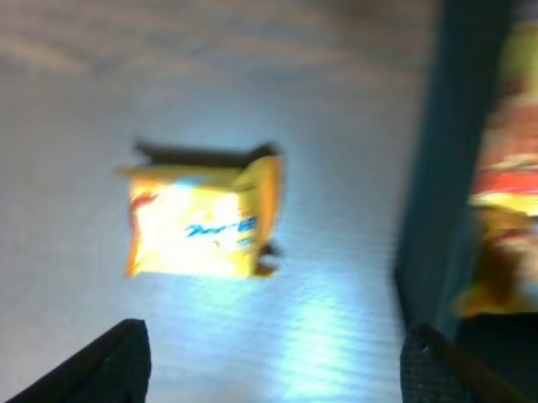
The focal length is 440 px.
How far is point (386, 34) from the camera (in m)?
0.189
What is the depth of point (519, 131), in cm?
15.3
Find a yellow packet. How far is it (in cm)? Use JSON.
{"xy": [202, 208], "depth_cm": 20.3}
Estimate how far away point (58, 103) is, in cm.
22.1
